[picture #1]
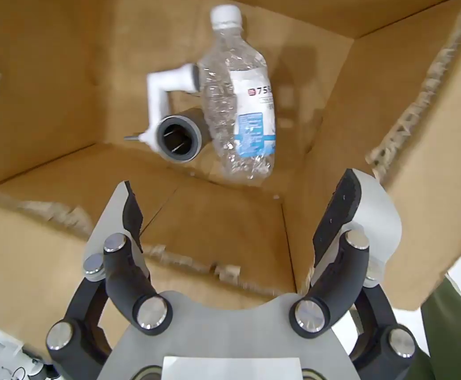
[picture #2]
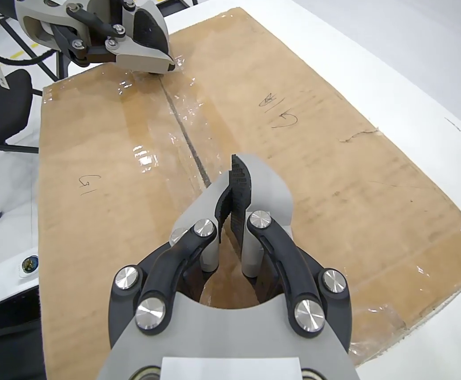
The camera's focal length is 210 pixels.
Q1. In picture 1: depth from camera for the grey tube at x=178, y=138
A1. 22.8 centimeters.

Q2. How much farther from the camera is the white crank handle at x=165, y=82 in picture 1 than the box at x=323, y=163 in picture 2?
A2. 10.2 centimeters.

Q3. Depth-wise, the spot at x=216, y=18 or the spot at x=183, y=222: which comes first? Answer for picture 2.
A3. The spot at x=183, y=222.

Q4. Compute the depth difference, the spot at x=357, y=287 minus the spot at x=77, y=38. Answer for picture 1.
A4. -14.4 centimeters.

